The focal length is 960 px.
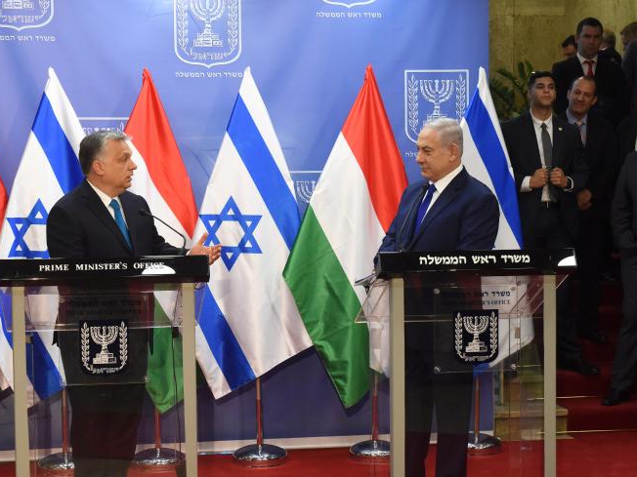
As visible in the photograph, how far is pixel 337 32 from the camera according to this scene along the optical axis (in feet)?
17.4

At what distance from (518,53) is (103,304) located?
6.00 m

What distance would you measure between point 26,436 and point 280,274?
2151mm

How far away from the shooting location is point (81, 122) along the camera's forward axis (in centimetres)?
507

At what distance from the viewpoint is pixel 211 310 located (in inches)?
196

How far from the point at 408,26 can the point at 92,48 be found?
1.74 m

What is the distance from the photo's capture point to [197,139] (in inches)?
205

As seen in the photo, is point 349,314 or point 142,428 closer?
point 142,428

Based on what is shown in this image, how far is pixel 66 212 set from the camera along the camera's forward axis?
370cm

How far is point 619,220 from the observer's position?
569 cm

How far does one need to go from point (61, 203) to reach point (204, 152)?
5.06 feet

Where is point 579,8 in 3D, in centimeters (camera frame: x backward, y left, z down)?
(-871, -235, -207)

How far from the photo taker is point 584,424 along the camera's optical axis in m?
5.65

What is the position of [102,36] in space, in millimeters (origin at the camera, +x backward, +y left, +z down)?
(-5087, 1153, -1078)

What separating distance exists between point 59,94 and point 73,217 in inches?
53.6

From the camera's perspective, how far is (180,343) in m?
3.20

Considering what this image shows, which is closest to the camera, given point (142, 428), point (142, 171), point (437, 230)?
point (142, 428)

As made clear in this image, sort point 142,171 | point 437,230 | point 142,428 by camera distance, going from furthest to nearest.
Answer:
point 142,171 → point 437,230 → point 142,428

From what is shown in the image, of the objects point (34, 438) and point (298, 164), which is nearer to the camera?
point (34, 438)

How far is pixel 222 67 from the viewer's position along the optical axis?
521 cm

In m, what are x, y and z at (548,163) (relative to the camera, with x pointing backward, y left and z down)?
(-5.65, -1.34, -0.44)

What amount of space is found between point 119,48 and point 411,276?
102 inches
